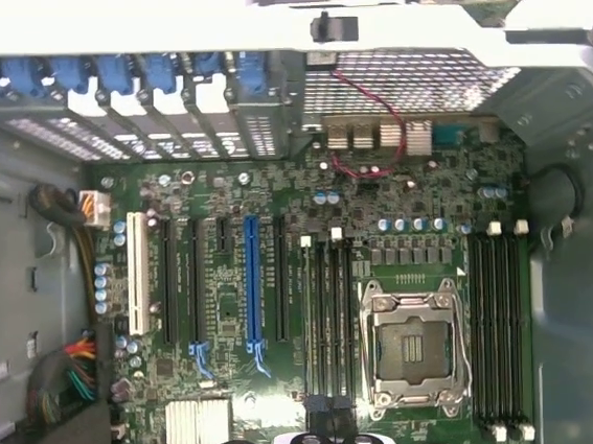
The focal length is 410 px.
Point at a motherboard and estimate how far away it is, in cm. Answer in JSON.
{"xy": [272, 291], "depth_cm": 30.7}
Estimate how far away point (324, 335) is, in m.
0.306
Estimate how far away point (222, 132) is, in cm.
24.1
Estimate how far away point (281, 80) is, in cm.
19.9
